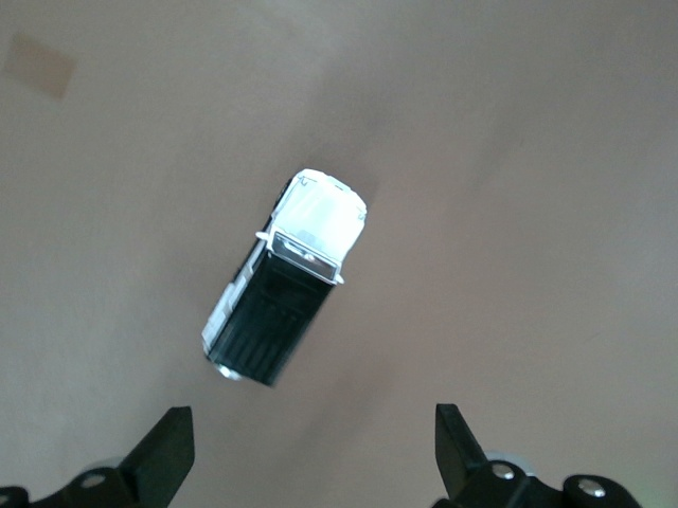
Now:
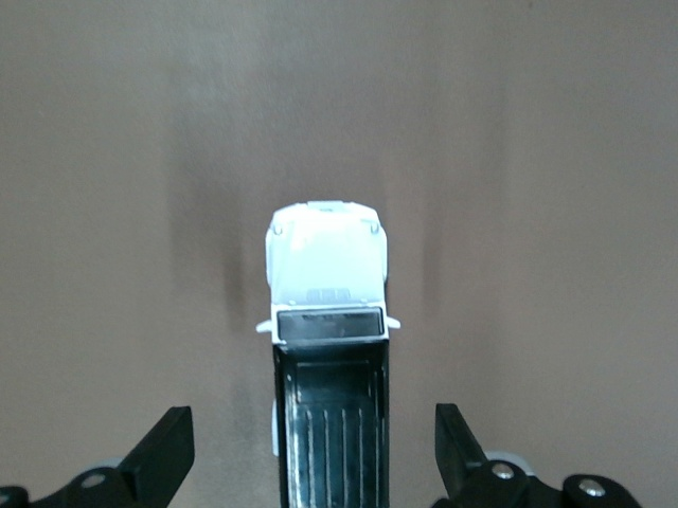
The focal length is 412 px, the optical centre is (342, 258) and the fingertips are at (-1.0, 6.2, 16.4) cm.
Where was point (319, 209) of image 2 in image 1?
[335, 184]
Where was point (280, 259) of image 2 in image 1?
[295, 200]
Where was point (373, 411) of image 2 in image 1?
[302, 323]
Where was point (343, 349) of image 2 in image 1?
[306, 276]
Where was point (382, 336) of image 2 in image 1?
[332, 281]
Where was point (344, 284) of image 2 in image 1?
[324, 238]
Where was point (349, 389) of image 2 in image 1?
[295, 301]
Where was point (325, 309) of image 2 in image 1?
[305, 247]
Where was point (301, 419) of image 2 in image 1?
[253, 303]
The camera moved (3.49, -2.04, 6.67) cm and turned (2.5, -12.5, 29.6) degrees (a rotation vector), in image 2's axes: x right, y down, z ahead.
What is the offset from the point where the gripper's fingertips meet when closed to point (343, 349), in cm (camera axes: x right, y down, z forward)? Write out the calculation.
Match in image 1: (306, 276)
Lens distortion: small
With the camera's turn undone = (306, 276) rotated by (-2.5, 12.5, -29.6) degrees = (411, 286)
Parallax in x = 411 − 343 = 68 px
Pixels from centre = 411 − 342 = 69 px
Depth = (focal length × move right − pixels from centre × move ahead) / parallax = (412 × 3.49 − 69 × 6.67) / 68 = (1437.88 − 460.23) / 68 = 977.65 / 68 = 14.4 cm
Right of the camera = (x − centre x) × depth / focal length = (343 − 342) × 14.4 / 412 = 0.0 cm
Down from the camera = (y − centre y) × depth / focal length = (349 − 258) × 14.4 / 412 = 3.2 cm
From the fingertips = (right, down, depth) − fingertips = (0.0, 3.2, 14.4) − (-1.0, 6.2, 16.4) = (1.0, -3.0, -2.0) cm
Would closing now pinch that exact spot? no
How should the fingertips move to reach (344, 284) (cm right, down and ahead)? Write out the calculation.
Match in image 1: (324, 238)
Lens distortion: small
With the camera's turn undone = (324, 238) rotated by (-2.5, 12.5, -29.6) degrees = (408, 244)
Parallax in x = 408 − 344 = 64 px
Pixels from centre = 408 − 342 = 66 px
Depth = (focal length × move right − pixels from centre × move ahead) / parallax = (412 × 3.49 − 66 × 6.67) / 64 = (1437.88 − 440.22) / 64 = 997.66 / 64 = 15.6 cm
Right of the camera = (x − centre x) × depth / focal length = (344 − 342) × 15.6 / 412 = 0.1 cm
Down from the camera = (y − centre y) × depth / focal length = (284 − 258) × 15.6 / 412 = 1.0 cm
From the fingertips = (right, down, depth) − fingertips = (0.1, 1.0, 15.6) − (-1.0, 6.2, 16.4) = (1.1, -5.2, -0.8) cm
Would closing now pinch that exact spot? no
